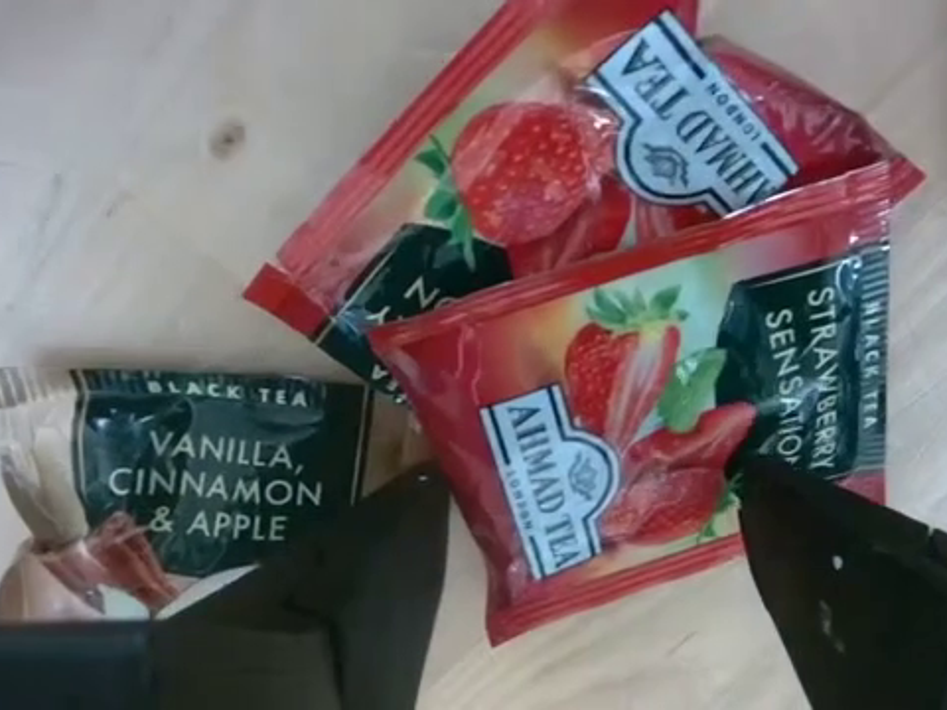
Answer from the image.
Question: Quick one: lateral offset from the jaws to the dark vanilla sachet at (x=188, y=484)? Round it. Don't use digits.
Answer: Left six centimetres

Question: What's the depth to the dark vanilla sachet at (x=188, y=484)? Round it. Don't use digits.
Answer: Nine centimetres

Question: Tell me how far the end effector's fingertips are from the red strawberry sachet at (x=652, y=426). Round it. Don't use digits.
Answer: Two centimetres

